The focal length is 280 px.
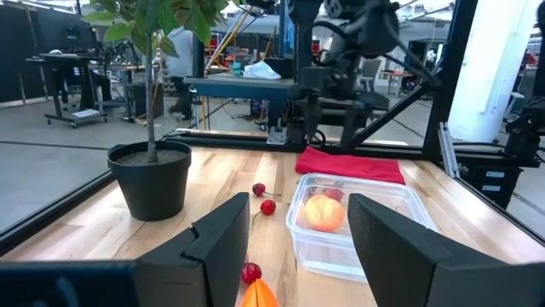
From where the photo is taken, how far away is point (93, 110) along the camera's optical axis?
3636mm

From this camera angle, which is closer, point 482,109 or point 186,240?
point 186,240

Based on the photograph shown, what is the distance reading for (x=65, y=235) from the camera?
381mm

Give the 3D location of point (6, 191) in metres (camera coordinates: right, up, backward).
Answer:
(-1.945, -0.257, -1.978)

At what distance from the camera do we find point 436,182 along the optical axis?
0.60 meters

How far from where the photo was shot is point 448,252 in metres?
0.06

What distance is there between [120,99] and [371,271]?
4396 millimetres

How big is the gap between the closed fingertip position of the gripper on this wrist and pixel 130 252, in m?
0.34

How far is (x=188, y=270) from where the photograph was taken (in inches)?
1.99

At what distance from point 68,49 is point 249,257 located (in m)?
4.46

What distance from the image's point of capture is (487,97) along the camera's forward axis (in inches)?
116.78

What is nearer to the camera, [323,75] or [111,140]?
[323,75]

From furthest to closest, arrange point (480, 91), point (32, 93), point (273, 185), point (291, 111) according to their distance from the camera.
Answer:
point (32, 93)
point (480, 91)
point (291, 111)
point (273, 185)

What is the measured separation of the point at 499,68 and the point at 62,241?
12.311 ft

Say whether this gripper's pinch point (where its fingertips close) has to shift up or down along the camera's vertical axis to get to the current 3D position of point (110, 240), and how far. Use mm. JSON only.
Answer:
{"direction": "down", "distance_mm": 98}

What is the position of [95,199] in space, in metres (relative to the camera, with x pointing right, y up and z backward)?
(-0.313, -0.075, -0.478)

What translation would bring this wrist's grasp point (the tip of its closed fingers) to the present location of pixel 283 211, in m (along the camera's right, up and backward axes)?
(0.005, -0.075, -0.364)

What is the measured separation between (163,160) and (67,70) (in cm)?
415.8

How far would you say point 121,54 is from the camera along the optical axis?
3600 millimetres

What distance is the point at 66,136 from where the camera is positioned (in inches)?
123.36

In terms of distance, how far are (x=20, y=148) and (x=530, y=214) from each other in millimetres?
4382

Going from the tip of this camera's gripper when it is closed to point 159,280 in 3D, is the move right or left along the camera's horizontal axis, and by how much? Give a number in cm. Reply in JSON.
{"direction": "left", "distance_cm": 2.7}

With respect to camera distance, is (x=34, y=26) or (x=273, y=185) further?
(x=34, y=26)

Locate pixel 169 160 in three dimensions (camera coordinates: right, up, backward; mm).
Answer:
(-165, -7, -428)

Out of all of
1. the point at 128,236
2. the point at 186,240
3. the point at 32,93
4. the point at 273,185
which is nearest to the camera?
the point at 186,240

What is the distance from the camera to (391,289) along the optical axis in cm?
7.5

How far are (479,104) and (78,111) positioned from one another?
4924mm
